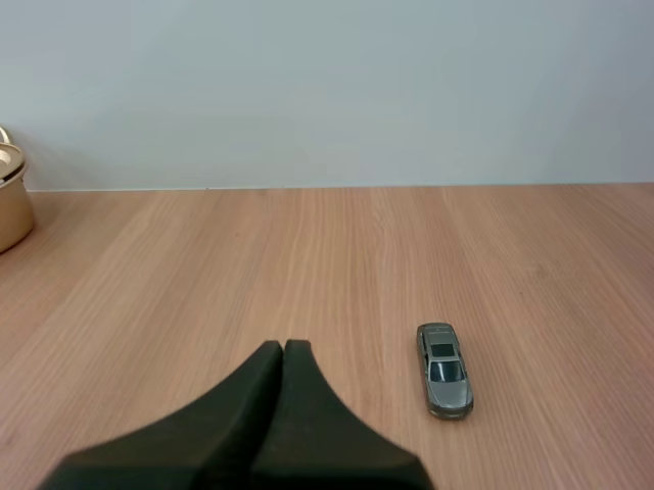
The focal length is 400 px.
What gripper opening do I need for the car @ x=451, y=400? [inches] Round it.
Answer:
1 in.
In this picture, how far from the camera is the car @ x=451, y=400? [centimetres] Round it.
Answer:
23 cm.
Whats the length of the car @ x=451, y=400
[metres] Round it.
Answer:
0.06 m.
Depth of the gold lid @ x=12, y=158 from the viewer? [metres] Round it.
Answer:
0.41 m.
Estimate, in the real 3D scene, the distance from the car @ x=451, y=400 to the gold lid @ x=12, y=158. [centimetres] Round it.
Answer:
47 cm.
